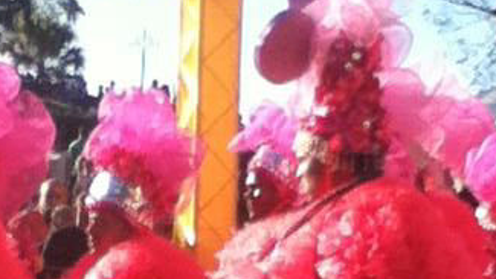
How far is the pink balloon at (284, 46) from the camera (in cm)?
480.5
